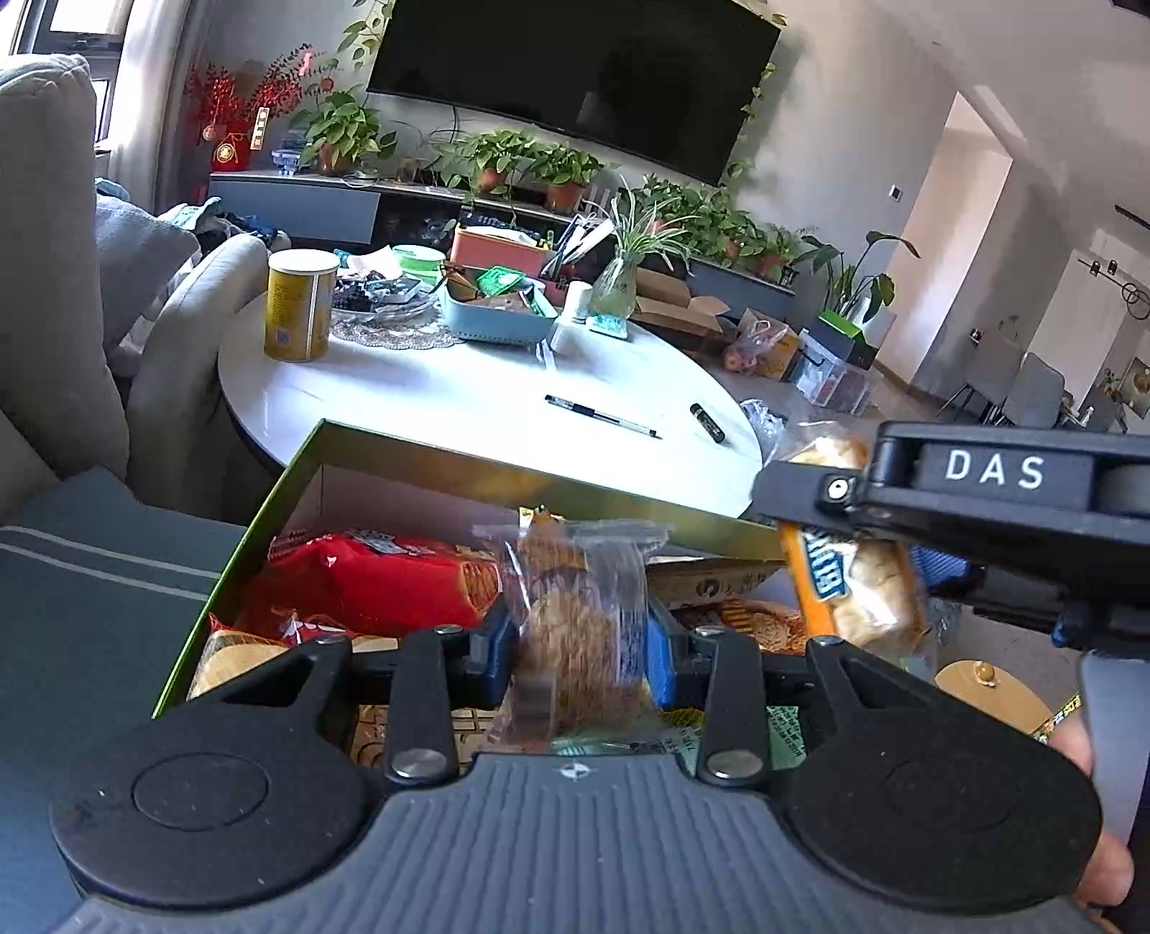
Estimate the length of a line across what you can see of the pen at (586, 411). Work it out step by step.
Real size ≈ 13.2 cm
Endpoints: (545, 398), (656, 433)
Size in pixels = √((656 − 545)² + (433 − 398)²) = 116 px
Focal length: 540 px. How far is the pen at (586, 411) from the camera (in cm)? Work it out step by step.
Depth = focal length × real size / size in pixels = 540 × 13.2 / 116 = 61.4 cm
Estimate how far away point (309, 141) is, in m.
1.372
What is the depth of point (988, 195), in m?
2.443
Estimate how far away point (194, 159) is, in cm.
122.0
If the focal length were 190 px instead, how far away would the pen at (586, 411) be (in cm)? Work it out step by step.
Depth = focal length × real size / size in pixels = 190 × 13.2 / 116 = 21.6 cm
